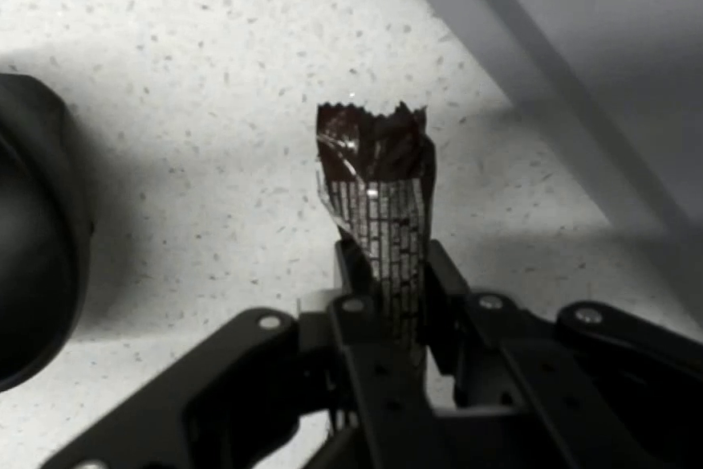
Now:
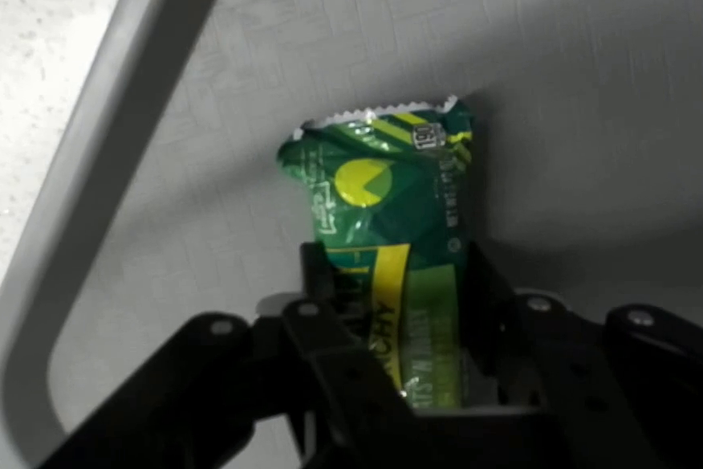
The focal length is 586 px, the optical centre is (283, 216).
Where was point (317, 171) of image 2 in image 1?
moved
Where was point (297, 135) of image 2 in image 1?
moved
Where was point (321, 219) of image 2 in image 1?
moved
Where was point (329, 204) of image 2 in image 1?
moved
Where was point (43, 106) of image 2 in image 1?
out of view
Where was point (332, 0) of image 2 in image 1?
out of view
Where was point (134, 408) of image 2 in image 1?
on the gripper
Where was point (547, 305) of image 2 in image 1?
on the gripper
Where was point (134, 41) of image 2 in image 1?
out of view
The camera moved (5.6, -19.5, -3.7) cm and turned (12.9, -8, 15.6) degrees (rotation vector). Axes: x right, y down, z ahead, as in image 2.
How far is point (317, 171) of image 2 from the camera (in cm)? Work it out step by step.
In image 1: it moved, so can't triangulate
Estimated depth: about 15.6 cm
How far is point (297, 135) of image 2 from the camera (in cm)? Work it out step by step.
In image 1: it moved, so can't triangulate
Estimated depth: about 16.1 cm
